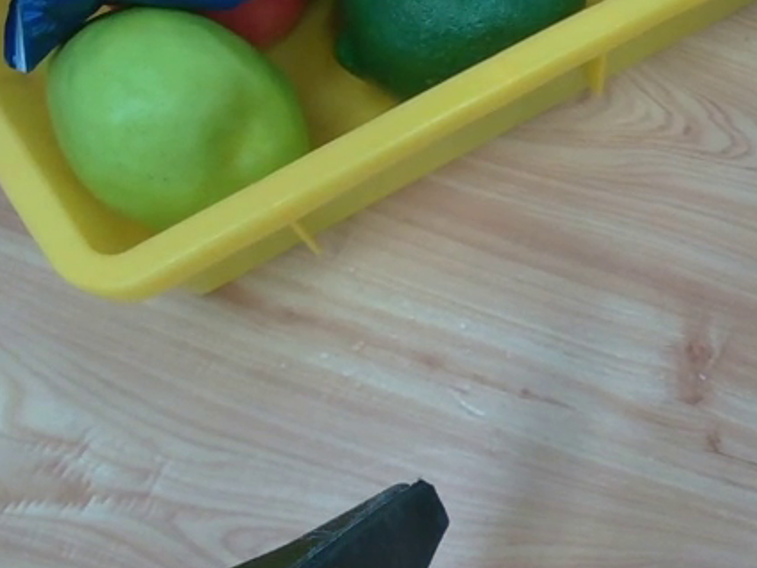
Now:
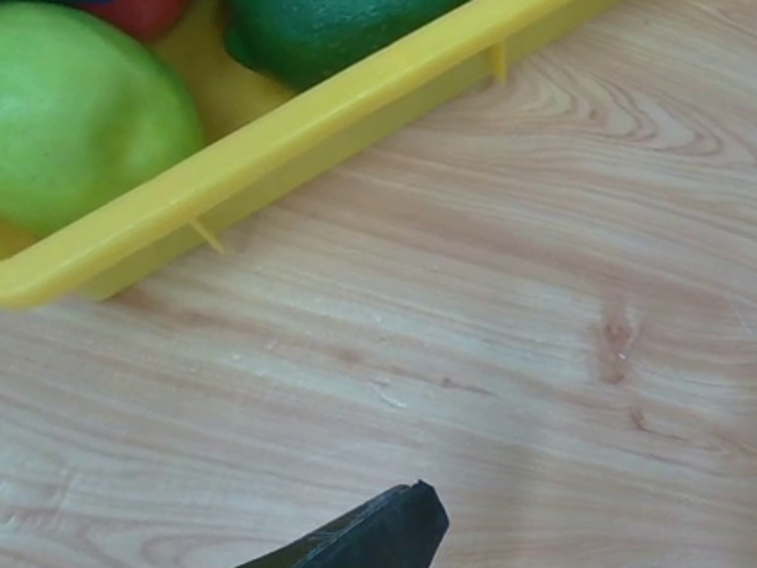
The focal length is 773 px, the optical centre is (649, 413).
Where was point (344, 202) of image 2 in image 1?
[437, 208]
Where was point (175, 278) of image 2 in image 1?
[272, 276]
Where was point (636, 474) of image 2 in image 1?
[709, 498]
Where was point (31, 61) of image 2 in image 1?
[156, 65]
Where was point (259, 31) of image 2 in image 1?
[367, 39]
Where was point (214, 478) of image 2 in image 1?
[295, 473]
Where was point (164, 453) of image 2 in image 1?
[250, 445]
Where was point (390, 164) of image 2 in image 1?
[484, 173]
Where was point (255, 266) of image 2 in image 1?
[348, 268]
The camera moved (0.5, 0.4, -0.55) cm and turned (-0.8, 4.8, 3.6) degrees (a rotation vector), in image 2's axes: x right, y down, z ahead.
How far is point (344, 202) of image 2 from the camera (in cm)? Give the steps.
Match in image 1: (437, 208)
Lens distortion: small
Corrected for the turn = (437, 208) rotated by (0.8, -4.8, -3.6) degrees = (351, 207)
Disparity in x = 351 - 344 = 7 px, too small to triangulate
Estimated depth ≈ 29.7 cm
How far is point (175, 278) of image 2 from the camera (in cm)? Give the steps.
Match in image 1: (272, 276)
Lens distortion: small
Corrected for the turn = (272, 276) rotated by (0.8, -4.8, -3.6) degrees = (178, 285)
Disparity in y = 285 - 278 = 7 px, too small to triangulate
Estimated depth ≈ 28.1 cm
